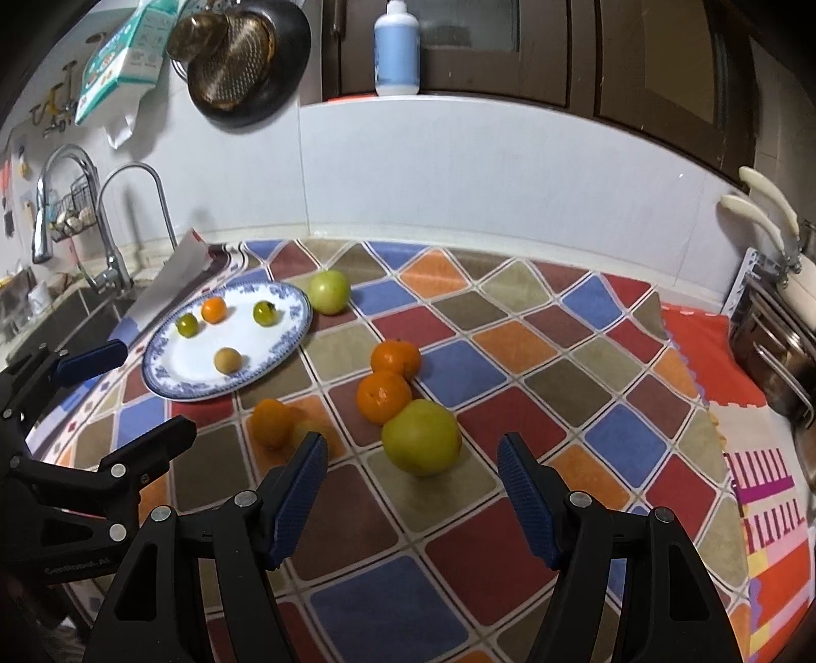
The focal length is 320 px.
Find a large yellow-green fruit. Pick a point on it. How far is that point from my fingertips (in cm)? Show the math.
Where the fingertips would meet: at (414, 437), depth ~ 12.9 cm
Large yellow-green fruit: at (423, 438), depth ~ 18.1 cm
Forward = object depth - fingertip depth = 18.1 - 12.9 = 5.2 cm
Right of the fingertips ~ 0.5 cm
Down from the fingertips ~ 1.5 cm
Total distance = sqrt(forward**2 + right**2 + down**2) = sqrt(5.2**2 + 0.5**2 + 1.5**2) = 5.4 cm
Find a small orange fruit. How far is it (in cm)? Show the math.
Location: (383, 392)
Edge pixels: (360, 412), (403, 377)
Span in pixels = sqrt((403 - 360)**2 + (412 - 377)**2) = 55 px
True span ~ 4.0 cm
Depth = focal length * true span / span in pixels = 320 * 4.0 / 55 = 23.3 cm
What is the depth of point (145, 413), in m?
0.224
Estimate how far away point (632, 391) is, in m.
0.257
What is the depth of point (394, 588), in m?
0.143
